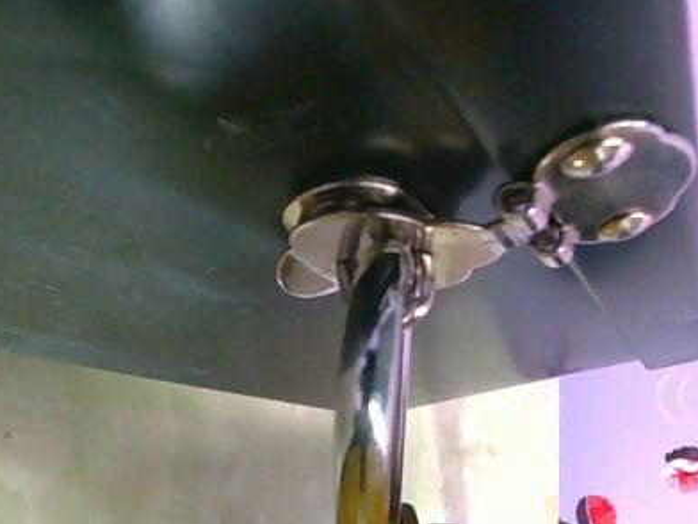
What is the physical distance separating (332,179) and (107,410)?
0.105 meters

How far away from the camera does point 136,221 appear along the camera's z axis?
0.071 meters

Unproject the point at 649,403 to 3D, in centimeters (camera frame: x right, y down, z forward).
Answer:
(25.9, 12.2, 59.0)

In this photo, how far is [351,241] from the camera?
0.069m

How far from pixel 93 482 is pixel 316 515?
0.306 ft

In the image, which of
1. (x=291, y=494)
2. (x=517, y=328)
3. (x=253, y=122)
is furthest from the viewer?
(x=291, y=494)

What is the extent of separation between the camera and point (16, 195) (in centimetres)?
6.5

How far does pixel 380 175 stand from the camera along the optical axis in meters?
0.066

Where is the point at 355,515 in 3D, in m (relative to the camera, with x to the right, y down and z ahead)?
(0.001, 0.025, 0.068)

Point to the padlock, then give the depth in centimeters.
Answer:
(369, 417), 6.6 centimeters

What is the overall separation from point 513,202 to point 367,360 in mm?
20

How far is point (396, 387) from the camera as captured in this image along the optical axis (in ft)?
0.220

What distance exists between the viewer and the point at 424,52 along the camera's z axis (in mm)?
51

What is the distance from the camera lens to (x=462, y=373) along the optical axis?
0.143 m

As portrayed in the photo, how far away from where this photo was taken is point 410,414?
0.957ft

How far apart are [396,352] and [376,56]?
0.092 feet

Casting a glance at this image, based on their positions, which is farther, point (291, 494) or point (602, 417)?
point (602, 417)

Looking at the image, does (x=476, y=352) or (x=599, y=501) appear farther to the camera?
(x=599, y=501)
